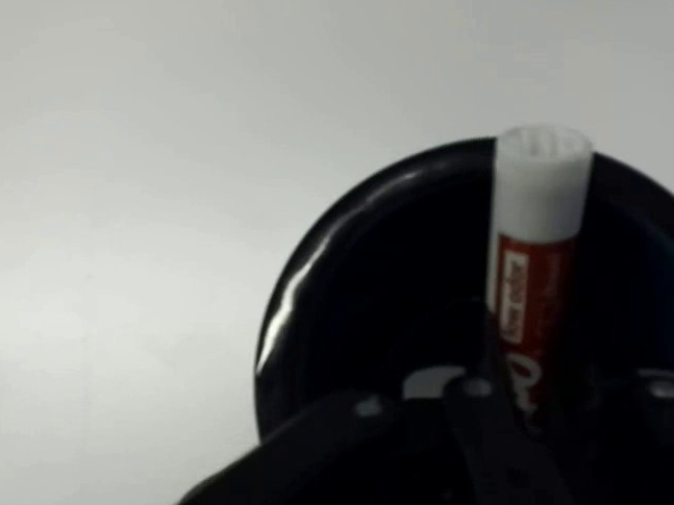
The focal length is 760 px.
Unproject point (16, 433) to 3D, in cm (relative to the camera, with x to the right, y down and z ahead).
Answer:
(-10.5, 6.0, 25.7)

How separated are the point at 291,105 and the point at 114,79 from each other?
69 mm

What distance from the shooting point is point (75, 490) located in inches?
9.79

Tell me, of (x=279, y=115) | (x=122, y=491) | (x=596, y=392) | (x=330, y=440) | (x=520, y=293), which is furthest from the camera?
(x=279, y=115)

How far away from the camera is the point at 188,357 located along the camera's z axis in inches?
10.07

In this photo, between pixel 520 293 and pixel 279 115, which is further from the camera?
pixel 279 115

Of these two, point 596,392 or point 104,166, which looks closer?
point 596,392

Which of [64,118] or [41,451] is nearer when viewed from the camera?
[41,451]

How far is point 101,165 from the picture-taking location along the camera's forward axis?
0.283 metres

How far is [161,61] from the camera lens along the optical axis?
0.292 metres

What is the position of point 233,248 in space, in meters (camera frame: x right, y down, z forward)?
(-0.035, -0.001, 0.265)

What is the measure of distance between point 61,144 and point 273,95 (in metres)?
0.080

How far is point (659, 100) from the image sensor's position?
0.256 metres

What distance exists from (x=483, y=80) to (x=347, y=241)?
0.125 metres

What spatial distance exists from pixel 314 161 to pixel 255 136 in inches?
0.94

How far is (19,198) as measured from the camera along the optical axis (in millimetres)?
284

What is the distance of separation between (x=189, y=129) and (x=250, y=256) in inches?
2.15

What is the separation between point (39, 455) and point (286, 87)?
151 mm

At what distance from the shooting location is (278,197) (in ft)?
0.879

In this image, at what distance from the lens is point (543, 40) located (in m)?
0.270

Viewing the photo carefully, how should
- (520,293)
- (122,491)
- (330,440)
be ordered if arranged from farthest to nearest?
(122,491) > (520,293) > (330,440)

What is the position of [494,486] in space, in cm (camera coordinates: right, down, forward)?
(2.0, 2.9, 9.3)

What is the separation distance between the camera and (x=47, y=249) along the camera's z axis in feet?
0.905
